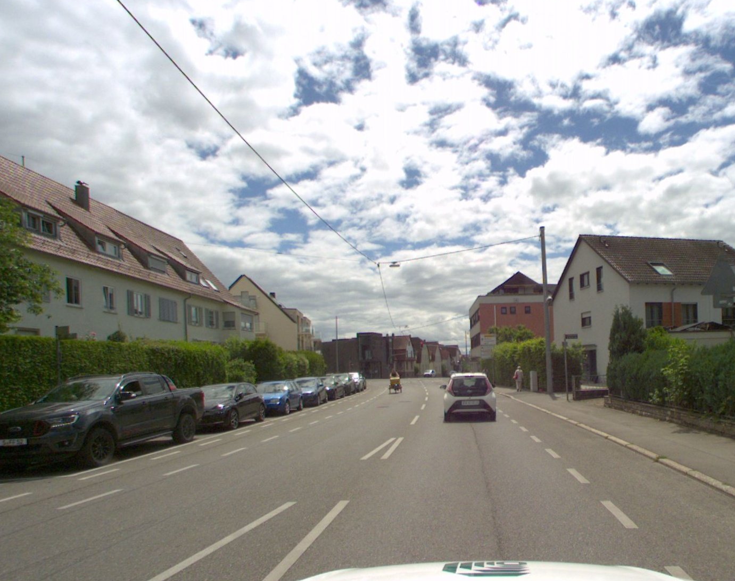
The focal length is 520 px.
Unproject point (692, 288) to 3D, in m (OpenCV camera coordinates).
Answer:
(20.54, -0.40, 29.60)

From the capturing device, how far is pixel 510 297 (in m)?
62.7

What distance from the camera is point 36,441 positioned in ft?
34.0

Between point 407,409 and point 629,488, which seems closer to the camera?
point 629,488

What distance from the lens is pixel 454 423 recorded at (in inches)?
571

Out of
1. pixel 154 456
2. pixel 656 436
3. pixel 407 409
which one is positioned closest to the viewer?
pixel 656 436

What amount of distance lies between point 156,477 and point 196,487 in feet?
5.40

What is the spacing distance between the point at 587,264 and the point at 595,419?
24947 mm

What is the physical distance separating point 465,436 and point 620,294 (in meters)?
24.2

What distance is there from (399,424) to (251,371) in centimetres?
1777

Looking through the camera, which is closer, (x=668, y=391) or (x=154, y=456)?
(x=668, y=391)

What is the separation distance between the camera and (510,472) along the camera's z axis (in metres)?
7.13

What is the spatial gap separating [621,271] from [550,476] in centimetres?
2792

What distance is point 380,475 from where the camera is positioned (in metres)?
7.43

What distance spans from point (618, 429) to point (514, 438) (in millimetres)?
2492

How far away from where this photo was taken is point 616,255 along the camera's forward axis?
3285 centimetres

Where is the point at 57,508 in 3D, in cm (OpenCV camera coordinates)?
(-373, 271, 705)

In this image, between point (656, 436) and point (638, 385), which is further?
point (638, 385)

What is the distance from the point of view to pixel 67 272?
101ft

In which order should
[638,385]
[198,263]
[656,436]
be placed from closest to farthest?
[656,436] → [638,385] → [198,263]

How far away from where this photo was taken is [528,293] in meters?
65.9

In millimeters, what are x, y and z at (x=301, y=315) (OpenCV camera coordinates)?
(-7791, 3383, 69905)

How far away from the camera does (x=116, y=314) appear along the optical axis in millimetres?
34144
